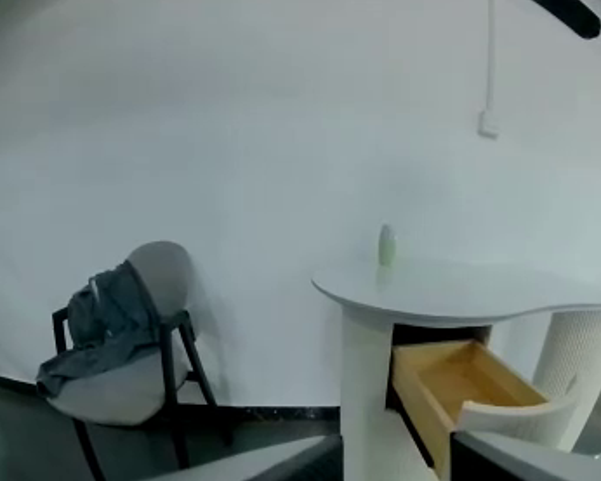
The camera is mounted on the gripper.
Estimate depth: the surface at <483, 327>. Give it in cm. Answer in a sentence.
The z-distance from the camera to the surface at <483, 327> is 46.9cm.

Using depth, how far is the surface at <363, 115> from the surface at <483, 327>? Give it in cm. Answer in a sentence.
The estimated distance from the surface at <483, 327> to the surface at <363, 115> is 83.5cm.

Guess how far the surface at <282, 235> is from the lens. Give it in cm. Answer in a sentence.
Looking through the camera, the surface at <282, 235> is about 100.3cm away.

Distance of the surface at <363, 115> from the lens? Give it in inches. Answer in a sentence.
From the lens, the surface at <363, 115> is about 37.1in away.

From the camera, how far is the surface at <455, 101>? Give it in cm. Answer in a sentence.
The surface at <455, 101> has a depth from the camera of 89.7cm.

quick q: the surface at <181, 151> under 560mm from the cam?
no

